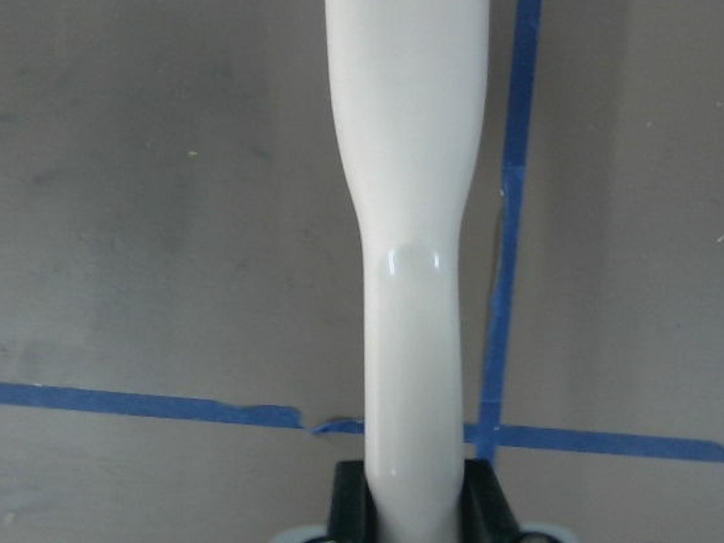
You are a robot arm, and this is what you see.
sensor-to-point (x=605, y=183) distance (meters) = 0.255
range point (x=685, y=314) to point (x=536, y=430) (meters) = 0.081
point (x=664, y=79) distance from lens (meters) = 0.250
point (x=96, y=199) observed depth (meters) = 0.260
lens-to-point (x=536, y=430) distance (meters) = 0.267
